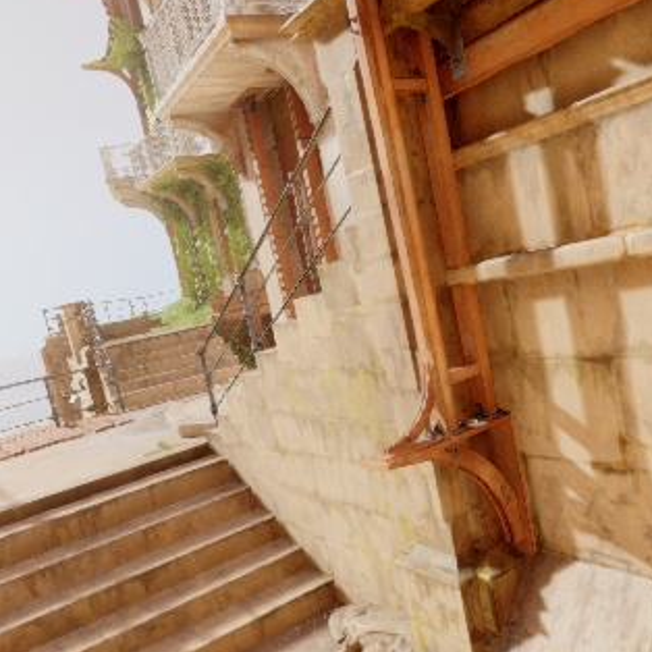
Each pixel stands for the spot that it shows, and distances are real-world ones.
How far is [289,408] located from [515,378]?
272 cm

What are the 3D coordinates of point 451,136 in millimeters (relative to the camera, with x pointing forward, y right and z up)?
(4050, 767, 1131)

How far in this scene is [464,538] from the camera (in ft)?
13.8

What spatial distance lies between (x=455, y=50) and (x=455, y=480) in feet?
8.39

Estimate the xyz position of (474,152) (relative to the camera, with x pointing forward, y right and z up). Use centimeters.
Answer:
(383, 86, 98)

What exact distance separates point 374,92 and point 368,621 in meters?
3.98

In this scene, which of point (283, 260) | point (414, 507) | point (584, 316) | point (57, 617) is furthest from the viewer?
point (283, 260)

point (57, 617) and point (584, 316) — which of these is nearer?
point (584, 316)

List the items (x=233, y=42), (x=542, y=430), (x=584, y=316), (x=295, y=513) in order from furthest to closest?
1. (x=233, y=42)
2. (x=295, y=513)
3. (x=542, y=430)
4. (x=584, y=316)

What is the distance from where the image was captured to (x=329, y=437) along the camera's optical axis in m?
5.69

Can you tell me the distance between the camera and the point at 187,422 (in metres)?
8.66

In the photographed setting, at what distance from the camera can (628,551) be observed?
350cm

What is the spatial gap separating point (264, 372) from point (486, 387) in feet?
9.50

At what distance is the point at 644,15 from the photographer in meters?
2.96

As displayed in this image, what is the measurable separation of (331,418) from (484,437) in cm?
172

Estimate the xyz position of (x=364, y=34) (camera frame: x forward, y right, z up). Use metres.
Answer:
(3.69, 0.22, 1.56)

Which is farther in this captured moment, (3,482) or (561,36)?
(3,482)

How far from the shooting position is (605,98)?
3.11 m

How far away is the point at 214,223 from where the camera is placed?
72.1ft

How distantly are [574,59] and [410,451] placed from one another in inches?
85.3

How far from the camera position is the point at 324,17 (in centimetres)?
408

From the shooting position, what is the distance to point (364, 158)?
4.10 metres

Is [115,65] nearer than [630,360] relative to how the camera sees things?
No
